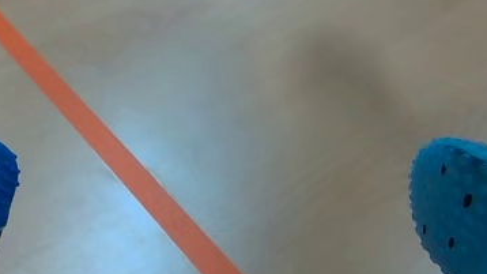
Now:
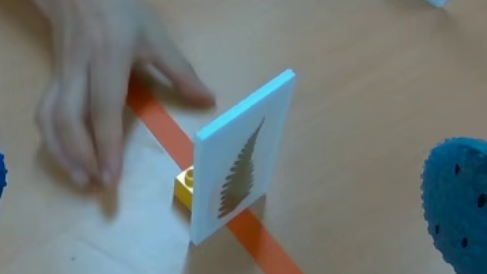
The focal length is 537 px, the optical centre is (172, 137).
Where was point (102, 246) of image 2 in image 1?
out of view
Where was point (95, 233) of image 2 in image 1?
[48, 267]
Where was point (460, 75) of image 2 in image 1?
[406, 85]
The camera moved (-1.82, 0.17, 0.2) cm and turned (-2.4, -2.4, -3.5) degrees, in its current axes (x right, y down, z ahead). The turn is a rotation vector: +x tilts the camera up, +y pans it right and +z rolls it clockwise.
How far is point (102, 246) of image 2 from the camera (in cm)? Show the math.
Match in image 1: out of view, so can't triangulate
Depth by eye ~ 32.4 cm
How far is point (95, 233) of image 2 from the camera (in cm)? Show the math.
Match in image 1: (48, 267)
Lens distortion: small
With the camera's turn undone = (48, 267) rotated by (2.4, 2.4, 3.5) degrees = (66, 235)
Shift in x = 66 - 95 = -29 px
Pixels from centre = 66 - 172 = -106 px
Depth = (focal length * move right - pixels from centre * move ahead) / shift = (537 * (-1.82) - (-106) * 0.2) / (-29) = (-977.34 - (-21.2)) / (-29) = -956.14 / (-29) = 33.0 cm
